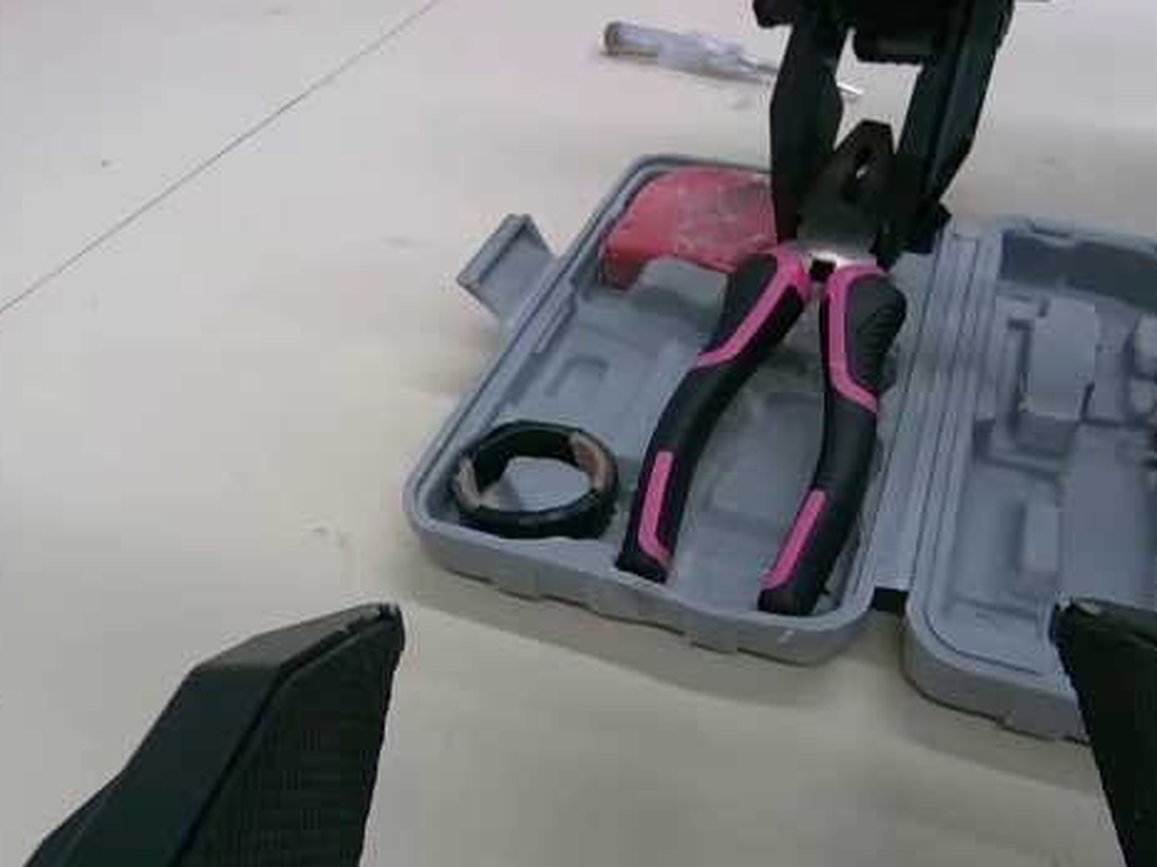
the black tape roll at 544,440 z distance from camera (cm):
27
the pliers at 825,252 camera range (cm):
27
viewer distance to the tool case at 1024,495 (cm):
26
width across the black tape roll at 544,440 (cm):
4
